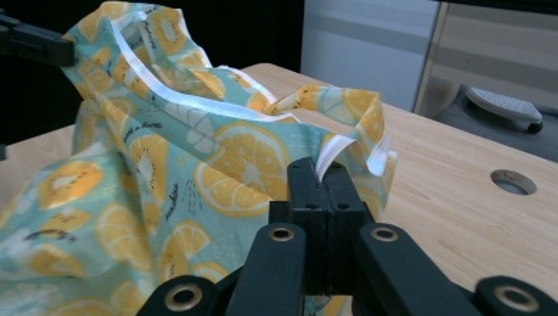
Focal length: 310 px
What depth would a depth sensor at the camera report for the fabric seen at (x=200, y=155)? If something is missing from the image, reply N/A.
Approximately 7.1 inches.
What is the distance between the camera and the point at (x=439, y=91)?
Approximately 61.8 inches.
